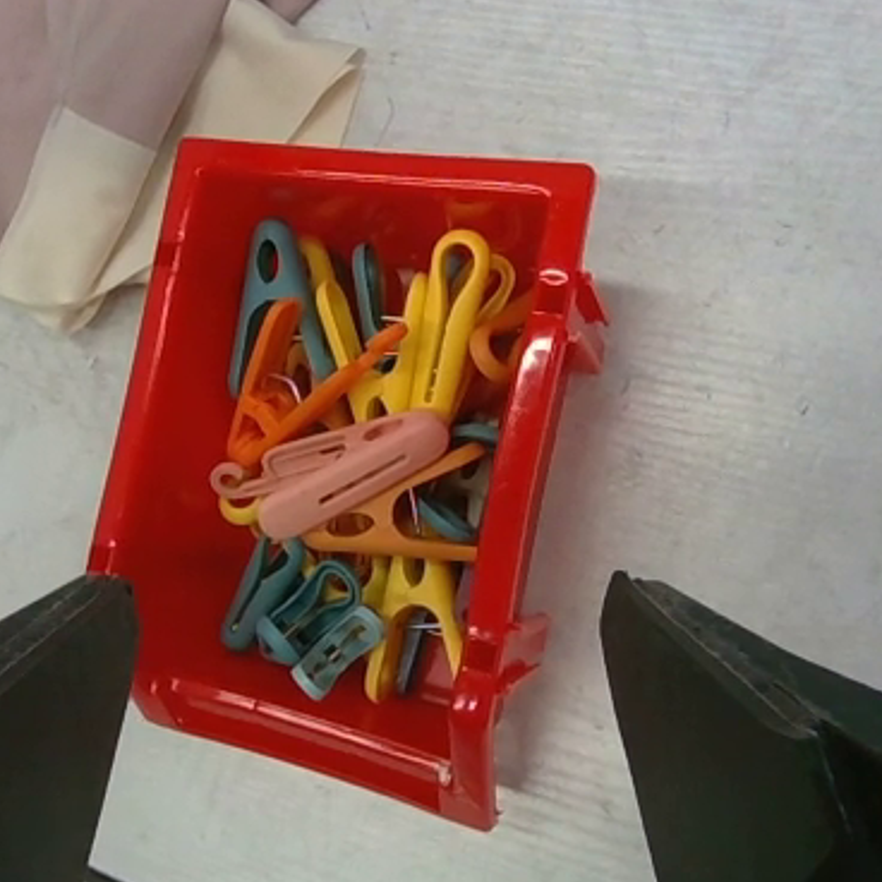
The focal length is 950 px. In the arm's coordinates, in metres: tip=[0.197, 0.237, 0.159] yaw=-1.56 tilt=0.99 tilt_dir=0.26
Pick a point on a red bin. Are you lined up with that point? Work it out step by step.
Red bin: pixel (418, 746)
Where the gripper would land if lowered straight down: (479, 571)
Gap right in the picture ≈ -0.027 m
Gap up in the picture ≈ -0.051 m
Picture right, in the arm's axes = (cos(yaw), sin(yaw)) = (cos(-1.56), sin(-1.56)) = (0.011, -1.000)
Picture up, in the arm's axes = (-sin(yaw), cos(yaw)) = (1.000, 0.011)
Move = gap right × picture right + gap up × picture up = -0.027 × (0.011, -1.000) + (-0.051) × (1.000, 0.011) = (-0.051, 0.026) m
Goal = tip + move = (0.197, 0.237) + (-0.051, 0.026) = (0.146, 0.263) m
Distance to move = √((-0.051)² + 0.026²) = 0.057 m
Lined up (within 0.02 m)? 0.057 ≥ 0.02, so no
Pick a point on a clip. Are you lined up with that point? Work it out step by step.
Clip: pixel (269, 578)
Where the gripper would land if lowered straight down: (479, 571)
Gap right in the picture ≈ -0.079 m
Gap up in the picture ≈ -0.004 m
Picture right, in the arm's axes = (cos(yaw), sin(yaw)) = (cos(-1.56), sin(-1.56)) = (0.011, -1.000)
Picture up, in the arm's axes = (-sin(yaw), cos(yaw)) = (1.000, 0.011)
Move = gap right × picture right + gap up × picture up = -0.079 × (0.011, -1.000) + (-0.004) × (1.000, 0.011) = (-0.005, 0.079) m
Goal = tip + move = (0.197, 0.237) + (-0.005, 0.079) = (0.192, 0.316) m
Distance to move = √((-0.005)² + 0.079²) = 0.079 m
Lined up (within 0.02 m)? 0.079 ≥ 0.02, so no
